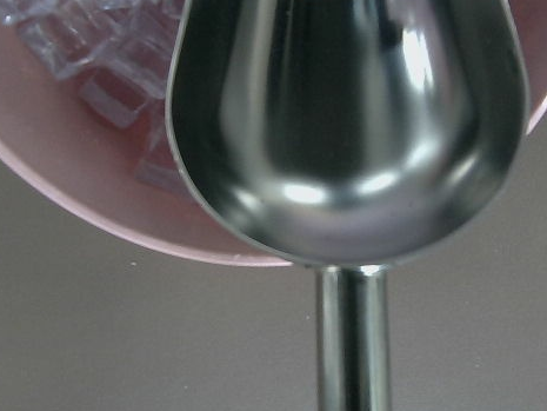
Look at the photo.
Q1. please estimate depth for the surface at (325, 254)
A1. I'd say 12.1 centimetres.

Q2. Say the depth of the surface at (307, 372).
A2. That's 26.5 centimetres.

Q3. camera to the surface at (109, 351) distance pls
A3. Depth: 25.4 centimetres.

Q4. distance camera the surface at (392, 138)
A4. It's about 13.3 centimetres away.

